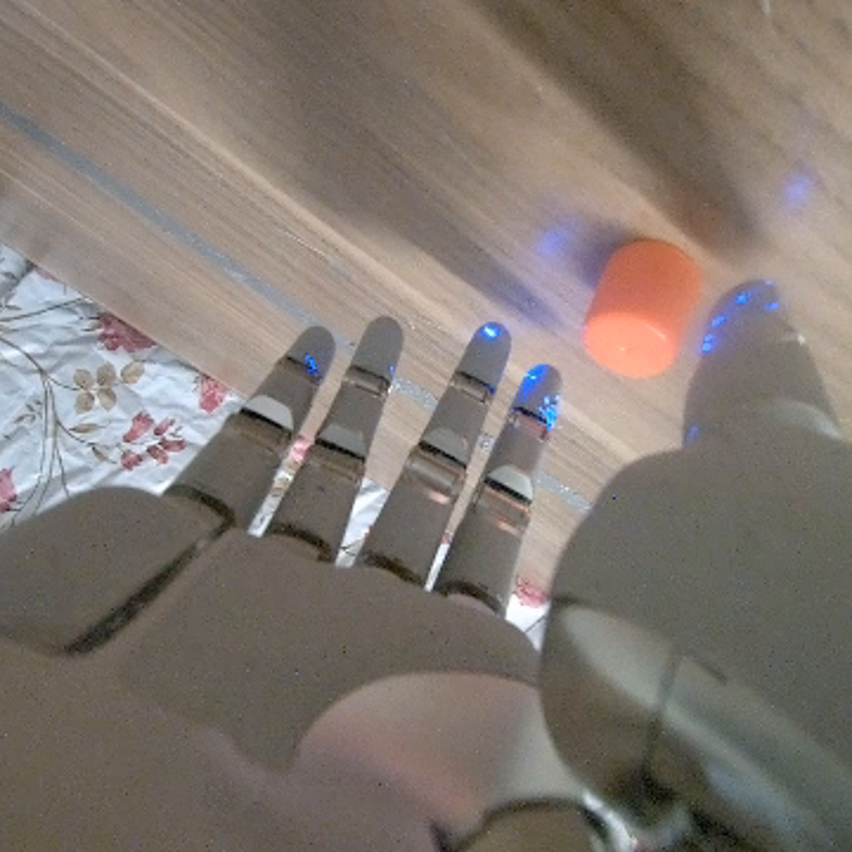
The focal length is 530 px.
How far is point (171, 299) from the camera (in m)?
0.382
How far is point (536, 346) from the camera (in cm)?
21.5
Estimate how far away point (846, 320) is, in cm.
13.8
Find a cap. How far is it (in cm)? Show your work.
Pixel: (640, 301)
Endpoints: (594, 291), (692, 326)
Size in pixels = √((692 − 594)² + (326 − 291)²) = 104 px
Real size ≈ 2.7 cm
Depth = focal length × real size ÷ size in pixels = 530 × 2.7 ÷ 104 = 13.8 cm
